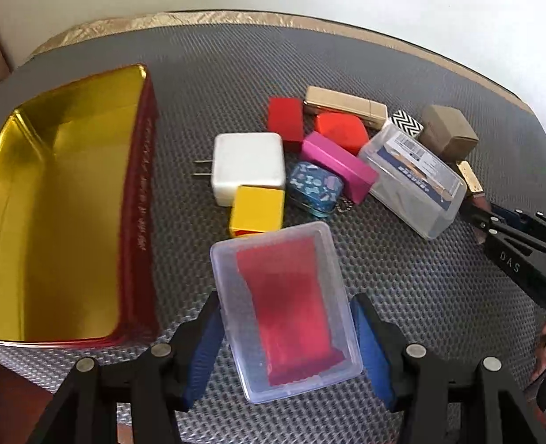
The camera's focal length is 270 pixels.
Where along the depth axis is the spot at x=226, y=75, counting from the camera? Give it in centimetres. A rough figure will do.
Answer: 28 centimetres
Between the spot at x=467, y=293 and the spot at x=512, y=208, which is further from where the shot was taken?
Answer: the spot at x=512, y=208
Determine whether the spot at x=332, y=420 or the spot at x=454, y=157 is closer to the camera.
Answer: the spot at x=332, y=420
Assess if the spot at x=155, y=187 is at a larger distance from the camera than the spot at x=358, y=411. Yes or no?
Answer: yes
